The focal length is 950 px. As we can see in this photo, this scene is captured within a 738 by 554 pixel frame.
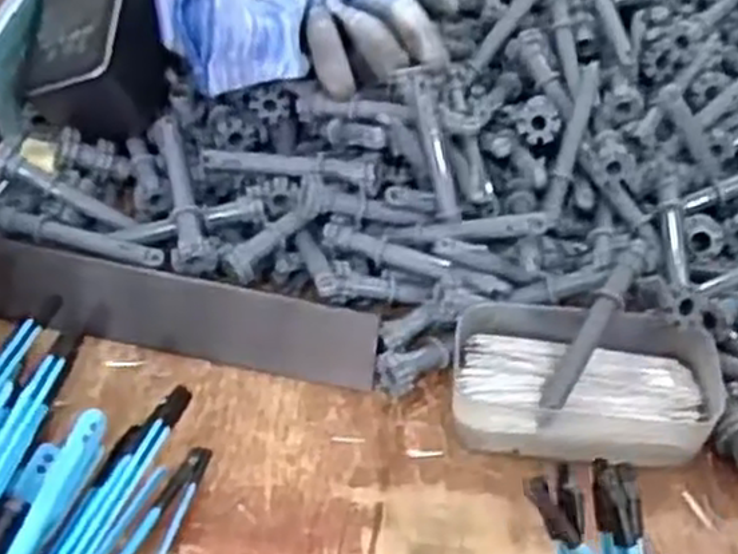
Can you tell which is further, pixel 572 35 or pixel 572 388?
pixel 572 35

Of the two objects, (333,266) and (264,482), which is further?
(333,266)

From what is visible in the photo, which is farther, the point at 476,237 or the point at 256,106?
the point at 256,106

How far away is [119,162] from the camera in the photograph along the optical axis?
1.737 ft

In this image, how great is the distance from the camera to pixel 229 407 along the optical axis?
1.449 ft

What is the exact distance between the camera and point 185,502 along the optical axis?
0.394 meters

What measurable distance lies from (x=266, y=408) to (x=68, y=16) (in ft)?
0.817

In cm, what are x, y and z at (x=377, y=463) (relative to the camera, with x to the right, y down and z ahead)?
(0.4, 8.4, 42.2)

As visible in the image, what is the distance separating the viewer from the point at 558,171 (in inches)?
20.24

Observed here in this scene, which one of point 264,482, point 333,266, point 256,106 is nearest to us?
point 264,482

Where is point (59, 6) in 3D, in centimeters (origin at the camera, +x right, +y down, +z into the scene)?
(-17.0, -14.8, 54.8)

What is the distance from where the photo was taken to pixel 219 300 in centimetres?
45.6

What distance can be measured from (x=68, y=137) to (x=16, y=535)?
243mm

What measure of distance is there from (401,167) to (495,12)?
14.3 centimetres

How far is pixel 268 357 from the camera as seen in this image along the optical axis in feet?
1.498

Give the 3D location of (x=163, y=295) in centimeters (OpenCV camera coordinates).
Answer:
(-9.7, 0.9, 45.7)

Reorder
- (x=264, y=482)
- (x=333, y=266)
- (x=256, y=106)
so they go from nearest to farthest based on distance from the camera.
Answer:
(x=264, y=482) < (x=333, y=266) < (x=256, y=106)

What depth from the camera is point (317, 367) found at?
455 mm

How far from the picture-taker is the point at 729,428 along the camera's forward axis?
41.7 centimetres

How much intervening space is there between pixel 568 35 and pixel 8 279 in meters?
0.340

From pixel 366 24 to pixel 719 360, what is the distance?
0.247m

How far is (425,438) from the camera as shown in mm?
433

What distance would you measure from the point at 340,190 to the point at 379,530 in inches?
6.92
